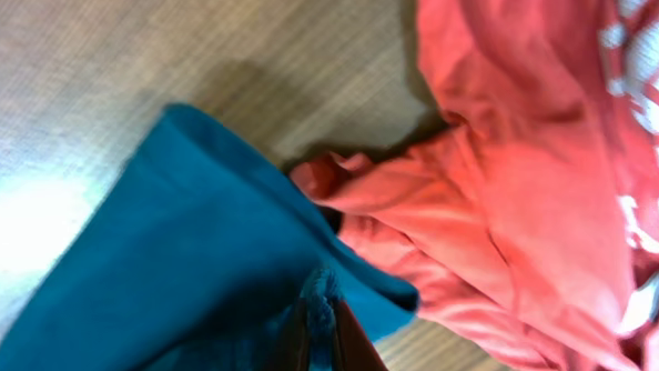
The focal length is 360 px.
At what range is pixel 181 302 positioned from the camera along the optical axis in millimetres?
195

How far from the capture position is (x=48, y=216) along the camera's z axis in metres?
0.17

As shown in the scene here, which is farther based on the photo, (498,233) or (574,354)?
(574,354)

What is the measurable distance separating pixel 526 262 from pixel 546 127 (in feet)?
0.23

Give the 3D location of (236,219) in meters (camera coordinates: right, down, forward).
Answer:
(-0.045, 0.016, 0.174)

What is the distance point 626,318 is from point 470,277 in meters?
0.11

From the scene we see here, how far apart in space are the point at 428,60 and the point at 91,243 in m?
0.18

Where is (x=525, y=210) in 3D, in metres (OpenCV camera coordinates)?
(0.091, 0.012, 0.168)

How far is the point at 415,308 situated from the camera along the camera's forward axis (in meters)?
0.18

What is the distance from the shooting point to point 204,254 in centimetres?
18.3

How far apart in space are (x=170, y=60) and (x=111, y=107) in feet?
0.11

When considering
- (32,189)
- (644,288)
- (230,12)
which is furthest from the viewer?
(644,288)

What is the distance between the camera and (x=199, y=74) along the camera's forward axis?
15.6 centimetres

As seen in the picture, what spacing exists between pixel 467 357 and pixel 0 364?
10.86 inches

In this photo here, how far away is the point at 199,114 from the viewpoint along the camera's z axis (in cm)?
16.1

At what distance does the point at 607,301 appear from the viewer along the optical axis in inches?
7.66

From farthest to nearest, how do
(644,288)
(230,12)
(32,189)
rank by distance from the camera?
1. (644,288)
2. (32,189)
3. (230,12)

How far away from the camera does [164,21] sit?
14.7 cm

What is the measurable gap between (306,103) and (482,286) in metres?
0.12

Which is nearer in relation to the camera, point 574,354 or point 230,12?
point 230,12

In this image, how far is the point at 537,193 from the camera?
0.536ft

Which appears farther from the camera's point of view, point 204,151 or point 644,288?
point 644,288

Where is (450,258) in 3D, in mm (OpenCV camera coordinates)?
(58, 35, 173)
